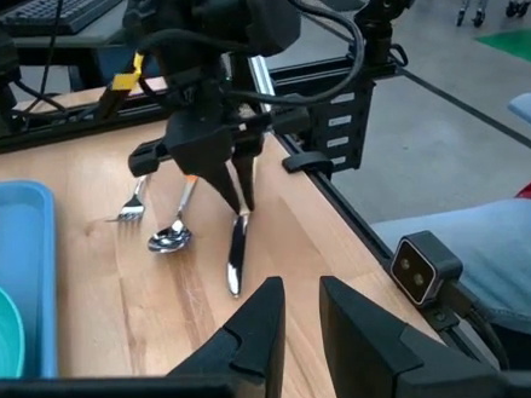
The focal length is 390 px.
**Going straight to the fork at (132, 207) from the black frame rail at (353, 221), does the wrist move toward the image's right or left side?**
left

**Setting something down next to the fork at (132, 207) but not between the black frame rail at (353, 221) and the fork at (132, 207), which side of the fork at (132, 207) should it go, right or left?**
left

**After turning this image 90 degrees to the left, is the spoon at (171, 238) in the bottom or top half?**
bottom

